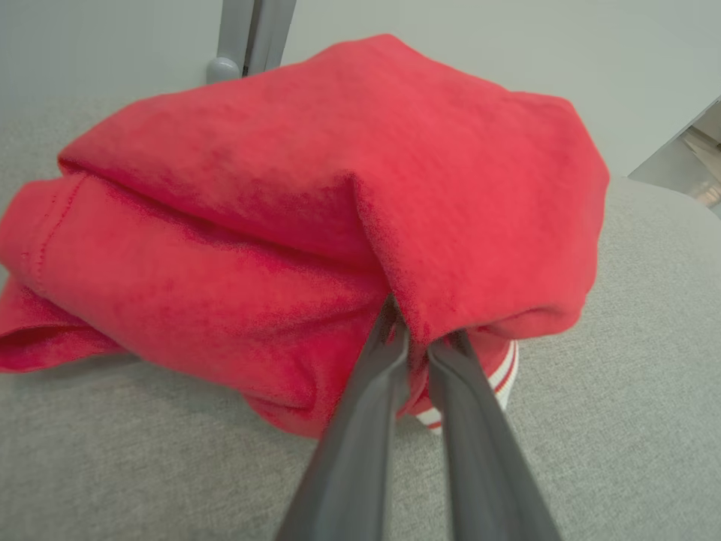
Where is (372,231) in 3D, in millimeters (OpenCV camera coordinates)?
(3, -10, 95)

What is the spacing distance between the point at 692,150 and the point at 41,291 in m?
4.652

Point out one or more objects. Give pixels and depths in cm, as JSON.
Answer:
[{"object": "red garment", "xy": [285, 226], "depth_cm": 11.3}, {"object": "seat", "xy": [675, 391], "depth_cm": 23.9}]

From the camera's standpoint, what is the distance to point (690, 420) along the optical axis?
228 mm

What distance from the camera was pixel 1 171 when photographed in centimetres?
19.5

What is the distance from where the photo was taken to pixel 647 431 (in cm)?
20.6

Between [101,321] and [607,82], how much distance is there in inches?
33.42

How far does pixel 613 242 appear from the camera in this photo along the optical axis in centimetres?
33.2

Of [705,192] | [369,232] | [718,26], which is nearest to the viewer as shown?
[369,232]

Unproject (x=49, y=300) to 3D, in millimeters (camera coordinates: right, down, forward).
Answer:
(-96, 9, 123)

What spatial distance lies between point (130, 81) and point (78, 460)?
502 millimetres

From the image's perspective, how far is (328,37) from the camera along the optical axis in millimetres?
489

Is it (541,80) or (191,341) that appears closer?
(191,341)

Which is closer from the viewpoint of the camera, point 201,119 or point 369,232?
point 369,232

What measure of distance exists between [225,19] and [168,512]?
1.669 ft

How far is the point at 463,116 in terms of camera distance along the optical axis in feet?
0.409

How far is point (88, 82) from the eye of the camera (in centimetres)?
47.2

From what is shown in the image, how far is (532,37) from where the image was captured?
542mm
